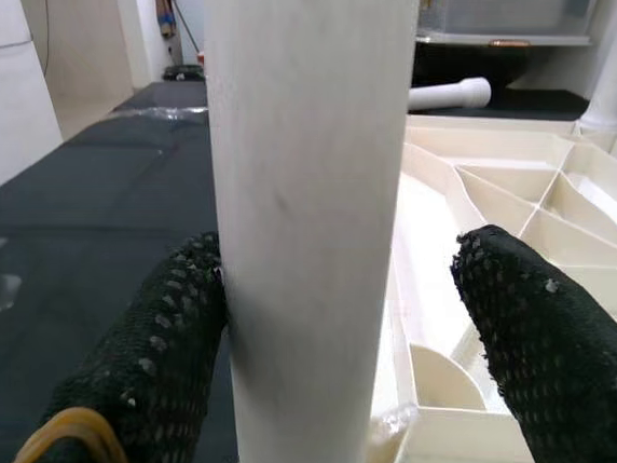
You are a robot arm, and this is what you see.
[request] Q: distance between the leg at <307, 220> and the surface at <481, 335>? Measure in m.
[reply] around 0.045 m
[request] How far is the leg at <307, 220> from me, looking through this camera? Measure in m.
[reply] around 0.070 m
[request] Estimate the camera's range to the surface at <104, 181>. Measure in m.
[reply] around 0.460 m
[request] Tell me by how much the surface at <481, 335> is farther from the camera than the surface at <275, 54>. Measure in m.
[reply] around 0.027 m
[request] Distance from camera to the surface at <425, 440> minus distance to the surface at <280, 402>: what is it? Measure in m.
[reply] around 0.094 m
[request] Which lies at a shorter distance from the camera: the surface at <616, 68> or the surface at <580, 426>?
[reply] the surface at <580, 426>
